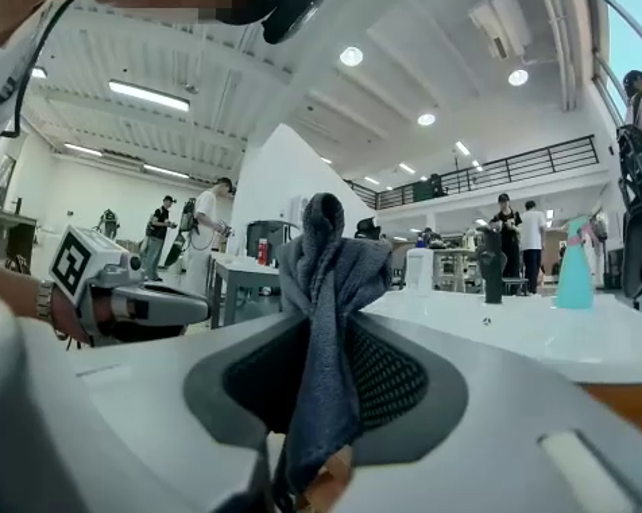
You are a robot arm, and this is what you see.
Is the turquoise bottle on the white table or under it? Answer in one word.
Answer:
On
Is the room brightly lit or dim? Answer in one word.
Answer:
Bright
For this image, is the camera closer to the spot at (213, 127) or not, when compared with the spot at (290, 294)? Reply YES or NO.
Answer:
NO
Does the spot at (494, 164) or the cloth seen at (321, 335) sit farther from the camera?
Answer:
the spot at (494, 164)
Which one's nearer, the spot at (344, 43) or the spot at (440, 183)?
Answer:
the spot at (344, 43)
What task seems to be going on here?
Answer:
Someone seems to be using hand-held grippers to pick up or handle a dark grey-blue cloth.
